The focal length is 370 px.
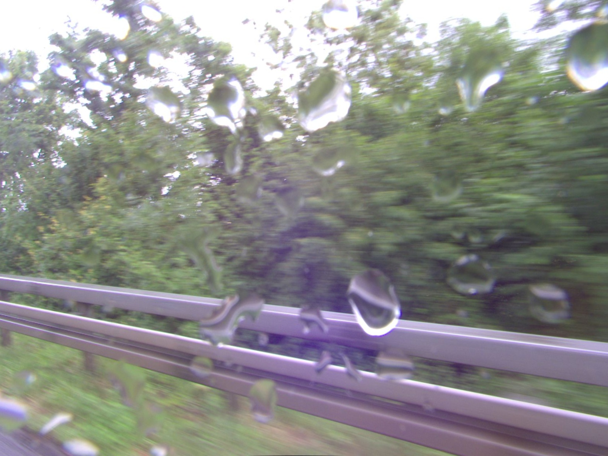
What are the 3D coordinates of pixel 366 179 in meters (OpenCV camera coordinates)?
(1.00, -0.73, 5.96)

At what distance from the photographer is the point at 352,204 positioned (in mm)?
4526

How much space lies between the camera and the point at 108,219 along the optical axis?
22.6 ft

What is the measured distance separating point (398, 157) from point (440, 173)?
3.46 feet

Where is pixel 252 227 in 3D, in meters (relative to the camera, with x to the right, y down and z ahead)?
(-0.81, -0.01, 5.83)

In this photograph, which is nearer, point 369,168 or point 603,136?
point 603,136

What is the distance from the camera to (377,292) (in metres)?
4.10

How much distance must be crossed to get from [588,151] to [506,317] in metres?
10.3

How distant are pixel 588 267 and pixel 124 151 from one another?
813 cm

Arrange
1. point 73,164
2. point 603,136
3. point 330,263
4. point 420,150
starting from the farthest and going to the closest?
1. point 73,164
2. point 420,150
3. point 330,263
4. point 603,136

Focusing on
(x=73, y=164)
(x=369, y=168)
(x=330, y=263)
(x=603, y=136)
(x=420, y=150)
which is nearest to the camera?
(x=603, y=136)

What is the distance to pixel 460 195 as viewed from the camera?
17.1ft

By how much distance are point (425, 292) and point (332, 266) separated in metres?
1.16

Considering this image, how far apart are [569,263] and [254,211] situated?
471 centimetres

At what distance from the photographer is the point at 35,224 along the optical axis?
341 inches

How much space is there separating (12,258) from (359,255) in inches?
386

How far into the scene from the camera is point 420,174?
530 cm

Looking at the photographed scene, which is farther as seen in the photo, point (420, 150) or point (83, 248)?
point (83, 248)

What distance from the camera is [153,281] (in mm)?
5527

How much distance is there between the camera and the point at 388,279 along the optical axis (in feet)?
16.0

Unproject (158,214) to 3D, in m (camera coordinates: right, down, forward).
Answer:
(-2.60, -0.22, 6.59)

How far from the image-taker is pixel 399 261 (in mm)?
4680

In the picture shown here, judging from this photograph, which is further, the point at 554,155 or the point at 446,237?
the point at 446,237
